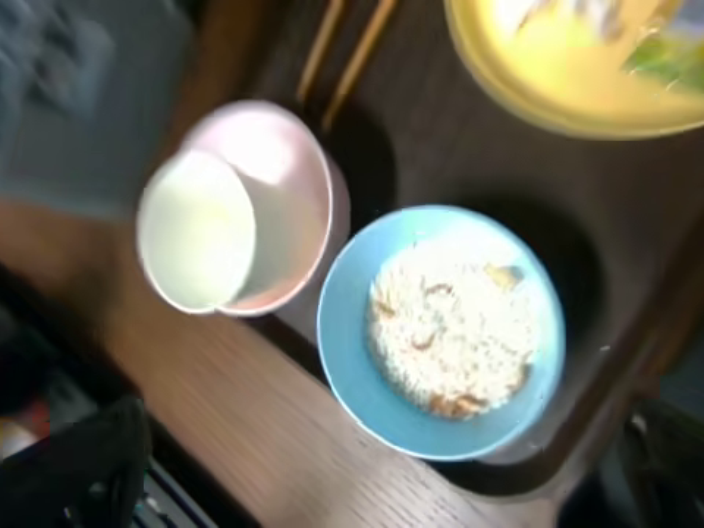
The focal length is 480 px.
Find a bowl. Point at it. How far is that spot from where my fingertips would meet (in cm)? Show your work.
Where the fingertips would meet: pixel (373, 436), depth ~ 9.5 cm
Bowl: pixel (434, 439), depth ~ 23.3 cm
Forward = object depth - fingertip depth = 23.3 - 9.5 = 13.8 cm
Right of the fingertips ~ 3.0 cm
Down from the fingertips ~ 5.2 cm
Distance = sqrt(forward**2 + right**2 + down**2) = sqrt(13.8**2 + 3.0**2 + 5.2**2) = 15.0 cm
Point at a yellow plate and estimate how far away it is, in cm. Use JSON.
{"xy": [549, 72], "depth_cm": 24.4}
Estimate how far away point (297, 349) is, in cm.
30.6
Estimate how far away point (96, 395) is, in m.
0.370
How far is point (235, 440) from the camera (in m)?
0.329
